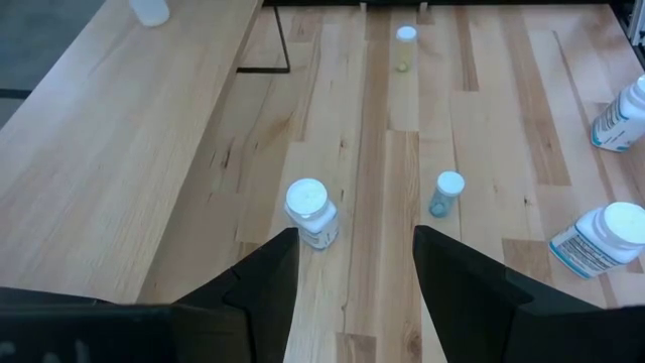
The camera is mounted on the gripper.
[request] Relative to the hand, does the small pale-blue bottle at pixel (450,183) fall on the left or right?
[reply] It's right for the small pale-blue bottle at pixel (450,183).
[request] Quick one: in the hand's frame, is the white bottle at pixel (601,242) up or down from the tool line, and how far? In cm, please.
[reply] The up/down move of the end effector in its own frame that lines it up with the white bottle at pixel (601,242) is 9.0cm down.
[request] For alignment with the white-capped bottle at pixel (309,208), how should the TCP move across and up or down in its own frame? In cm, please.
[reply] The alignment correction needed for the white-capped bottle at pixel (309,208) in gripper coordinates is 2.5cm to the left and 6.8cm down.
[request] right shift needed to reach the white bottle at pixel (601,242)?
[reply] yes
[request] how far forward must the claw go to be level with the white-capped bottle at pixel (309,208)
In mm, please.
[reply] Something like 181mm.
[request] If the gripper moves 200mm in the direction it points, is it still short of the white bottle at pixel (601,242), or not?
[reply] no
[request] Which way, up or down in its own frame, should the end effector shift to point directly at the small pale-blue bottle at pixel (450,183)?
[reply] To aim directly at the small pale-blue bottle at pixel (450,183), the end effector must shift, in its own frame, down.
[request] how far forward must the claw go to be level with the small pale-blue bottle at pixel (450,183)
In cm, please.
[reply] About 21.3cm, forward only.
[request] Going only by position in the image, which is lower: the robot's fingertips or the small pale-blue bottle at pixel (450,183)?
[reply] The robot's fingertips are lower in the image.
